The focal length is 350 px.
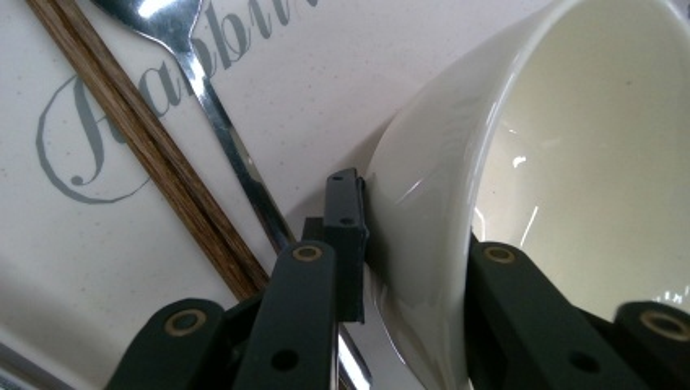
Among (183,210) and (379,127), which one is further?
(379,127)

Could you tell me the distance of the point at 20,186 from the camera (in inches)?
3.46

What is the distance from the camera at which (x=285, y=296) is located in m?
0.060

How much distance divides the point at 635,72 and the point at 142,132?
129 mm

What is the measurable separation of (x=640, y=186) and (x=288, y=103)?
0.362 ft

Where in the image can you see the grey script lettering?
(72, 138)

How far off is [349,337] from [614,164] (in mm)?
105

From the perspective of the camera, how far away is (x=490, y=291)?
0.198ft

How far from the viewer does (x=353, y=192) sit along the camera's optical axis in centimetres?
9.3

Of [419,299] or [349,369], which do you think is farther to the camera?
[349,369]

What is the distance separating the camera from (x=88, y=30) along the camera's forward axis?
3.48 inches

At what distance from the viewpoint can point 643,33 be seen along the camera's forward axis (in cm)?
8.0

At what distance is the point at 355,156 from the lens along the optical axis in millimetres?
128

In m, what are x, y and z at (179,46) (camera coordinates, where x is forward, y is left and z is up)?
(0.100, 0.047, 0.042)

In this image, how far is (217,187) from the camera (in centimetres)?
10.8

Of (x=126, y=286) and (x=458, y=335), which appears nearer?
(x=458, y=335)

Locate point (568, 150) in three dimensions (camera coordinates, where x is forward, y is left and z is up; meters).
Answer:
(0.113, -0.072, 0.014)

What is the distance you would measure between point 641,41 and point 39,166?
15.0 centimetres
